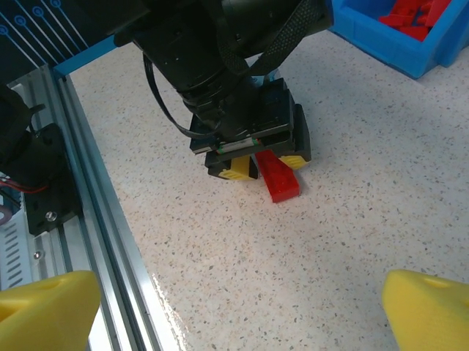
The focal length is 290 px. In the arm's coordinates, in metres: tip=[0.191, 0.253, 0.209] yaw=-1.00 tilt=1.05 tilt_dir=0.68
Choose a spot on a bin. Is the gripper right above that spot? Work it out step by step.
Bin: pixel (388, 45)
Where the gripper would land: (283, 335)
Gap right in the picture ≈ 0.164 m
Gap up in the picture ≈ 0.309 m
Picture right, in the arm's axes = (cos(yaw), sin(yaw)) = (cos(-1.00), sin(-1.00)) = (0.540, -0.841)
Picture up, in the arm's axes = (-sin(yaw), cos(yaw)) = (0.841, 0.540)
Move = gap right × picture right + gap up × picture up = 0.164 × (0.540, -0.841) + 0.309 × (0.841, 0.540) = (0.348, 0.029) m
Target = tip + move = (0.191, 0.253) + (0.348, 0.029) = (0.539, 0.282) m
Distance to move = √(0.348² + 0.029²) = 0.349 m
Lined up (within 0.02 m)? 0.349 ≥ 0.02, so no
